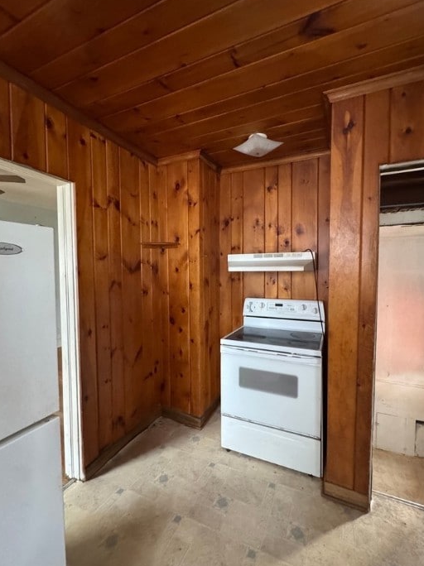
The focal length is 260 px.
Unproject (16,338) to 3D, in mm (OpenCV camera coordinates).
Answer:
(-595, 167, 818)

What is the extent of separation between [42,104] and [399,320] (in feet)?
11.9

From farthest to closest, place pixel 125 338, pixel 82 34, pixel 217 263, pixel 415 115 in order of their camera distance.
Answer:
pixel 217 263 → pixel 125 338 → pixel 415 115 → pixel 82 34

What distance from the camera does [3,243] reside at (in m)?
0.78

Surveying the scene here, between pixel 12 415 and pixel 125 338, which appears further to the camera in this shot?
pixel 125 338

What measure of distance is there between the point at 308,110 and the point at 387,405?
337 centimetres

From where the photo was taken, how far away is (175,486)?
168 centimetres

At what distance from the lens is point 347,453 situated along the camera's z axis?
1489 millimetres

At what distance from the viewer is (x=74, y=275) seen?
1.63m

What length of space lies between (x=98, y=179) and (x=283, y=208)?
4.91ft

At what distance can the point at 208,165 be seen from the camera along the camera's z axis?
2.31 metres

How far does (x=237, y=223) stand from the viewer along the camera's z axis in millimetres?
2492

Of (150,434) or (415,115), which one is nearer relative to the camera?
(415,115)

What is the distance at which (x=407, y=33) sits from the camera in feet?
3.36

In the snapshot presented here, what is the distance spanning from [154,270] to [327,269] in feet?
4.90

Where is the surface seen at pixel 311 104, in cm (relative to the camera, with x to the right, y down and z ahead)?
(59, -105, 150)

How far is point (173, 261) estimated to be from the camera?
229 cm

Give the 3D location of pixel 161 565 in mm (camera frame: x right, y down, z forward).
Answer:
(-233, 1304, 1236)

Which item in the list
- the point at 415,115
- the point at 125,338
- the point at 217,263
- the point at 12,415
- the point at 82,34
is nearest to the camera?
the point at 12,415

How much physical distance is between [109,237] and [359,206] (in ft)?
5.26

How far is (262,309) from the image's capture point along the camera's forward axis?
2.32 m

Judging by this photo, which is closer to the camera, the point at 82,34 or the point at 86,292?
the point at 82,34

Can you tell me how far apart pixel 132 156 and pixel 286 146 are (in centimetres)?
121
